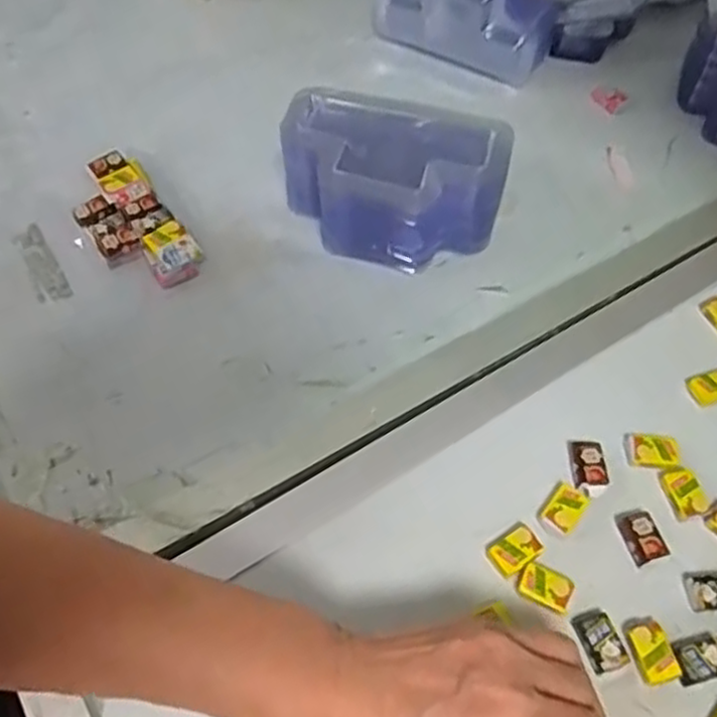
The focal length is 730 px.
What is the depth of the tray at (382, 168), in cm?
47.4
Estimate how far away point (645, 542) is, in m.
0.38
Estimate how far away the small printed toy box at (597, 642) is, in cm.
35.0
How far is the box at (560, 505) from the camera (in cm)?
38.3
